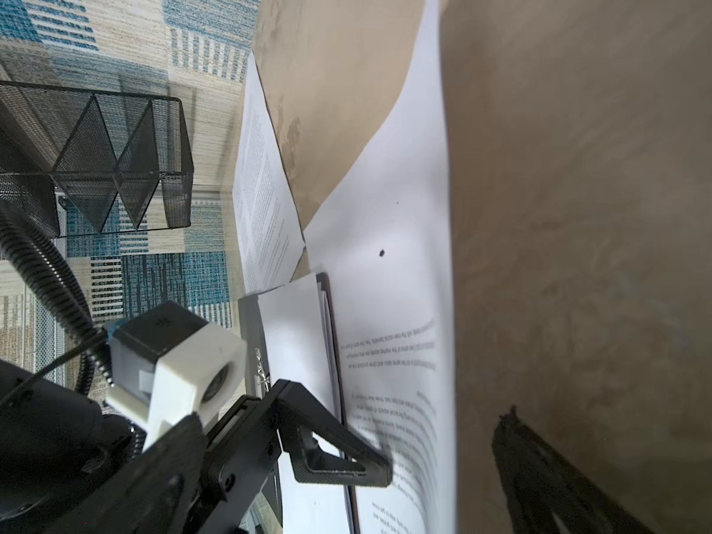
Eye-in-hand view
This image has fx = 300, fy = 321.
Q1. Work out whether the printed sheet at 389,277 or the spot at 427,279 is the more distant one. Answer in a sentence.
A1. I think the printed sheet at 389,277.

Q2. How far is the printed sheet at 389,277 away from the spot at 337,197? Answer in cm. Tell me briefly.
A2. About 7.7 centimetres, straight-line.

Q3. Tell me the distance from the viewpoint to the spot at 439,326. Answer in cm. Tell me briefly.
A3. About 13.7 centimetres.

Q4. How far into the scene is the spot at 354,80, counting from the camera? Answer in cm. Answer in a sentence.
A4. The depth is 18.3 centimetres.

Q5. camera to the spot at 373,340 distance pls
Answer in cm. Answer in a sentence.
A5. Its depth is about 18.6 centimetres.

Q6. What's the depth of the spot at 337,197 in this frame? Answer in cm. Tell me briefly.
A6. About 21.3 centimetres.

Q7. Estimate depth: the spot at 153,332. Answer in cm. Tell me briefly.
A7. Maybe 12.7 centimetres.

Q8. What distance separates the spot at 463,299 from the camera? Answer in cm. Tell me briefly.
A8. 12.4 centimetres.

